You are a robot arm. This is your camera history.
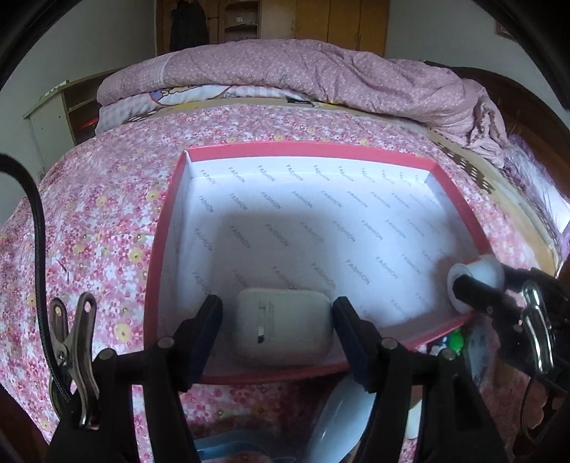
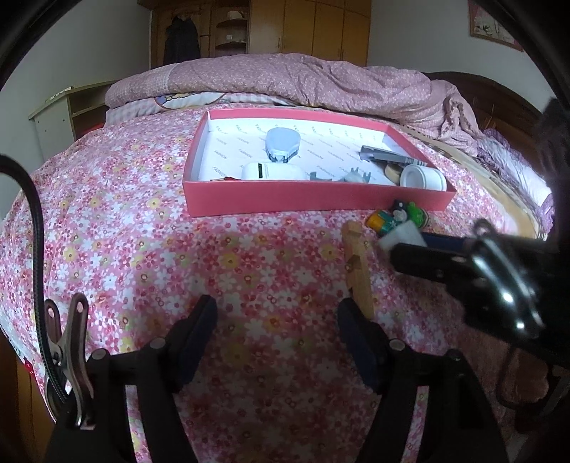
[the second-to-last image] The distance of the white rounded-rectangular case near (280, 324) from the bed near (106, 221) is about 180mm.
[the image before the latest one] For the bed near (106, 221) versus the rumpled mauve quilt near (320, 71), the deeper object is the rumpled mauve quilt.
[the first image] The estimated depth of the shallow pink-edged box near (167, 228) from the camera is 130mm.
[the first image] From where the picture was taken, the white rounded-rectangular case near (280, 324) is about 99mm away.
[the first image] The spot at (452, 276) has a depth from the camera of 135mm.
